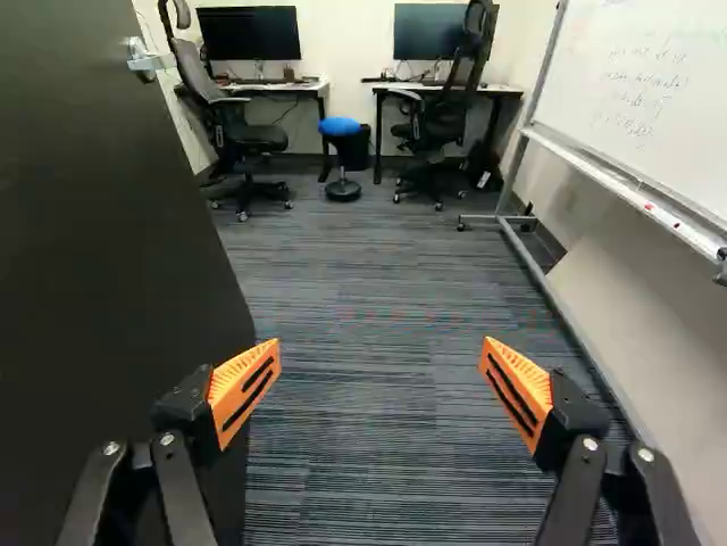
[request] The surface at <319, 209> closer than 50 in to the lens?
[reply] No.
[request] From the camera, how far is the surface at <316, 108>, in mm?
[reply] 2738
